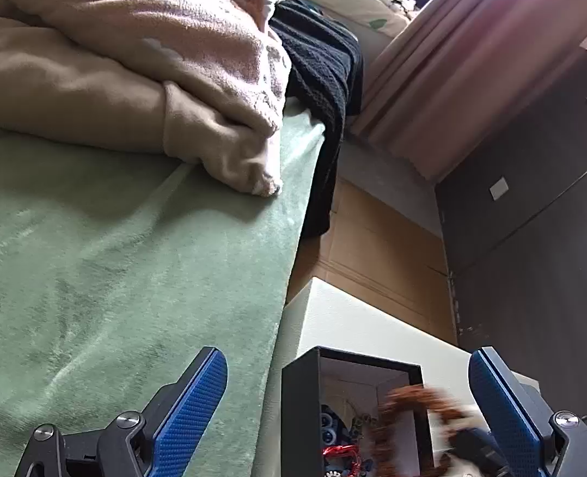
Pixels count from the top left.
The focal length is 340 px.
Operator: how far behind point column 212, row 391, depth-wise, is point column 454, row 161? Report lengths in m. Return JSON.
Robot: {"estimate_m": 1.440}
Operator: camera to point column 378, row 132 longer than camera to point column 336, row 365? Return JSON.
Robot: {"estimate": true}
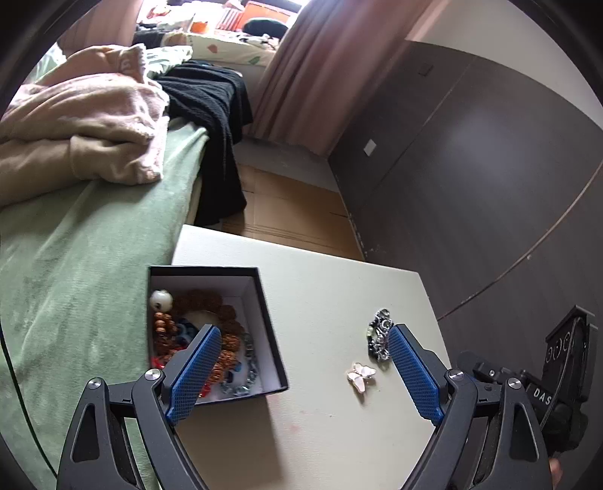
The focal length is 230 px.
Operator: how far behind point column 248, row 447, depth-wise, is point column 142, row 132? Report lengths in m. Return JSON.
Robot: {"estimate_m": 0.101}
Operator: camera to point column 354, row 118 longer than camera to point column 434, row 255? Return JSON.
Robot: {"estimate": true}
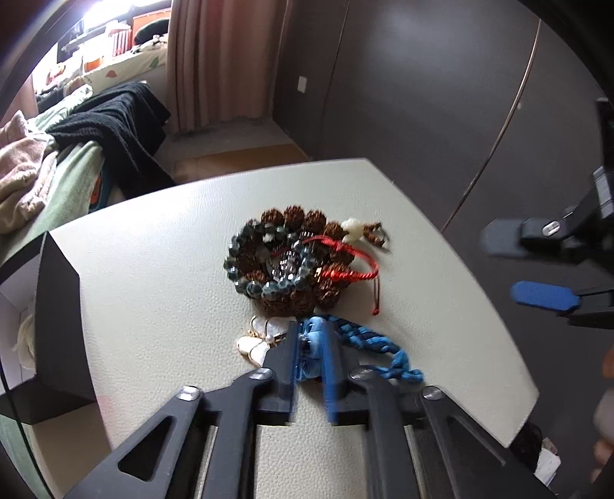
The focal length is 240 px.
Operator: how far behind point column 128, row 206, depth-wise, is point column 475, row 243? Report lengths in m. Return JSON.
Robot: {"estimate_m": 0.289}
Operator: camera to point column 458, row 239 longer than camera to point column 474, row 187? Return JSON.
Robot: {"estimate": true}
